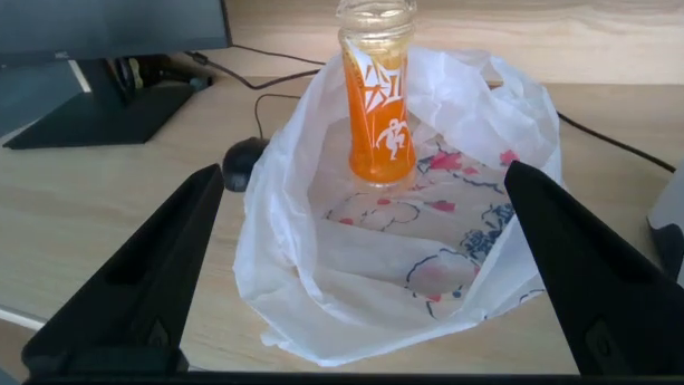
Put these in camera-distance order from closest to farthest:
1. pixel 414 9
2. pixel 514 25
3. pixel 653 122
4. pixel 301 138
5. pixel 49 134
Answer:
pixel 414 9, pixel 301 138, pixel 653 122, pixel 514 25, pixel 49 134

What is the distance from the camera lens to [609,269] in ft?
0.257

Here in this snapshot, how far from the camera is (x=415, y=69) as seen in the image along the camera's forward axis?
1.370 feet

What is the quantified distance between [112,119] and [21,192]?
0.545 feet

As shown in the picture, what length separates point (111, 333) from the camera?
6.4 cm

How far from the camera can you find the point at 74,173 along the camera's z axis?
0.484m

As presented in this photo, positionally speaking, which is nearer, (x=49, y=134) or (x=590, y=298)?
(x=590, y=298)

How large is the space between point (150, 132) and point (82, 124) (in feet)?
0.487

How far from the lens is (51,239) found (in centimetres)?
38.8

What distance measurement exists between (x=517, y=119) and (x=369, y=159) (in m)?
0.158

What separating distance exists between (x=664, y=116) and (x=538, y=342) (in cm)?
36.6

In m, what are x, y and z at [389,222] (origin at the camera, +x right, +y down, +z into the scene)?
(0.044, 0.027, 0.336)

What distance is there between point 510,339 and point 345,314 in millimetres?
112

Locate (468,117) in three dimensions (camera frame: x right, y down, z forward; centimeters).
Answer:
(13.8, -8.2, 40.1)

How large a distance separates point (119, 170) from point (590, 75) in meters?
0.656

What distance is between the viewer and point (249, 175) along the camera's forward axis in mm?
396

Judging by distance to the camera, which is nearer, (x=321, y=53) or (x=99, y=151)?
(x=99, y=151)

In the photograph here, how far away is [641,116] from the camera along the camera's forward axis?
0.436 m

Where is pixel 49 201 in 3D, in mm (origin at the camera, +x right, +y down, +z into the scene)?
(-356, 11, 442)

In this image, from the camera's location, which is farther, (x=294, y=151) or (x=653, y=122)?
(x=653, y=122)

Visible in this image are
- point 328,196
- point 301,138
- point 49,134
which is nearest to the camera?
point 301,138

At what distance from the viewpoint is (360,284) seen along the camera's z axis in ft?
0.905

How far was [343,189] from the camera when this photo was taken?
1.240ft
